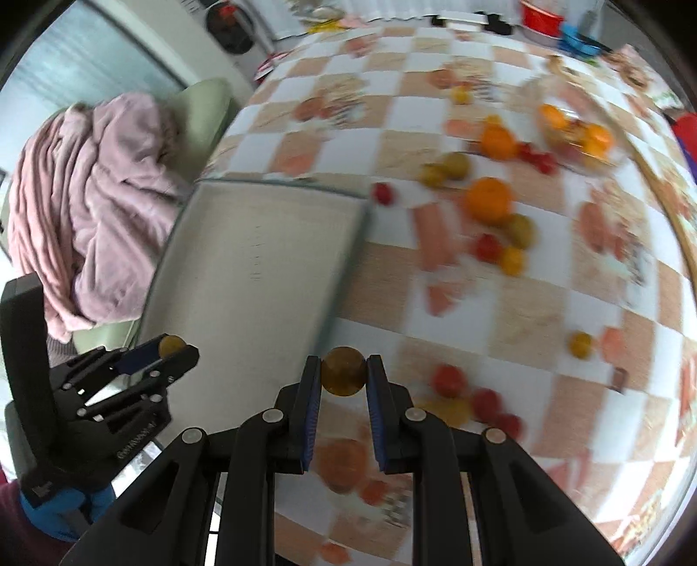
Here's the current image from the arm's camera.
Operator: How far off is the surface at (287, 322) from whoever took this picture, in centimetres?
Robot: 21.8 centimetres
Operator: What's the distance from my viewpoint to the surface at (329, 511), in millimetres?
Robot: 174 millimetres
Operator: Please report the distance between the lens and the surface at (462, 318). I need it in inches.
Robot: 7.1 inches
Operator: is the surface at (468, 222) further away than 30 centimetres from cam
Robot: no
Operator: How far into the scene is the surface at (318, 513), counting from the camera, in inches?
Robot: 7.0 inches
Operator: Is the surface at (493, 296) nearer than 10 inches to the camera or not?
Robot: yes
